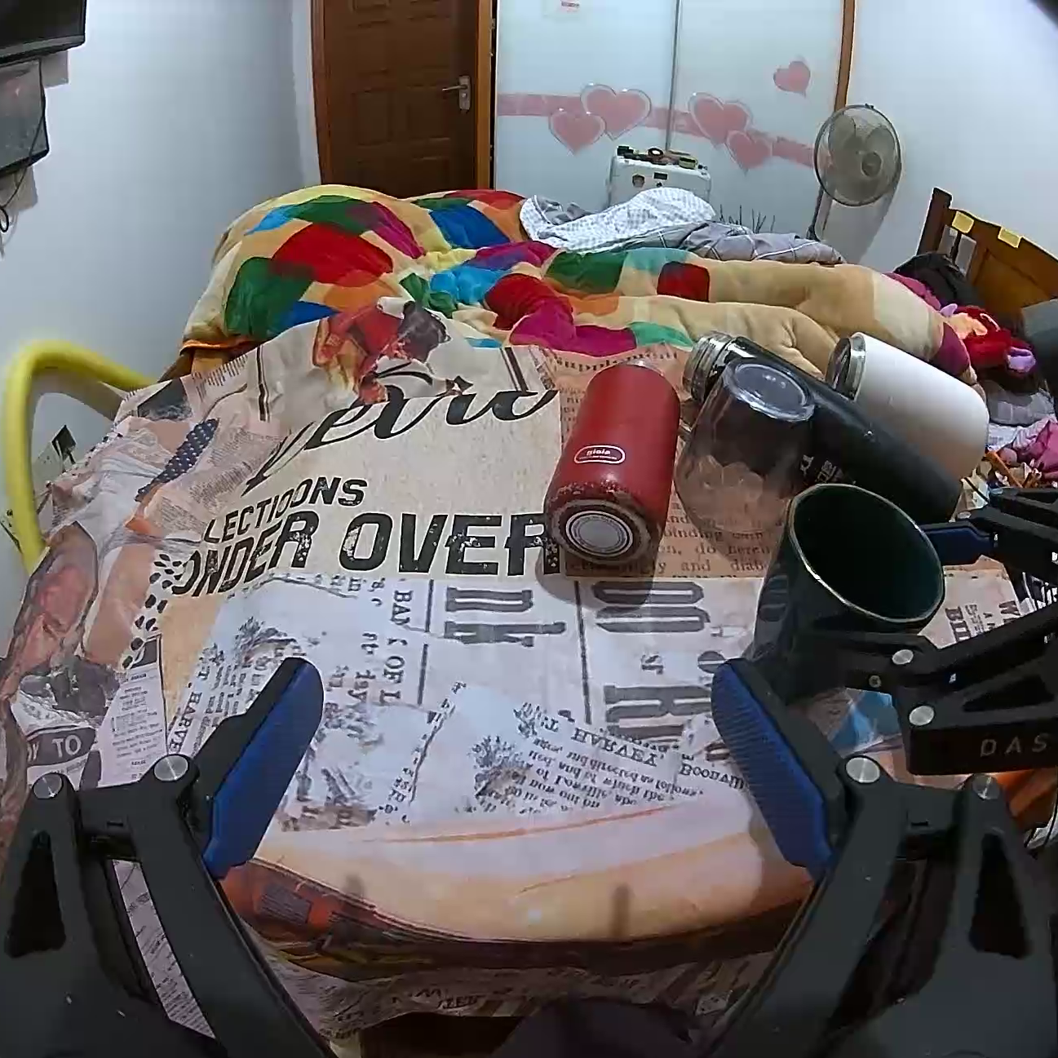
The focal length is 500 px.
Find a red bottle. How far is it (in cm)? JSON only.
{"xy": [607, 495], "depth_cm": 21.7}
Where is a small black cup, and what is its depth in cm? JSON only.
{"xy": [852, 564], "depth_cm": 18.8}
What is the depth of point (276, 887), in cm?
15.2
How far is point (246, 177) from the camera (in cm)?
151.9
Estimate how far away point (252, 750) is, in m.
0.074
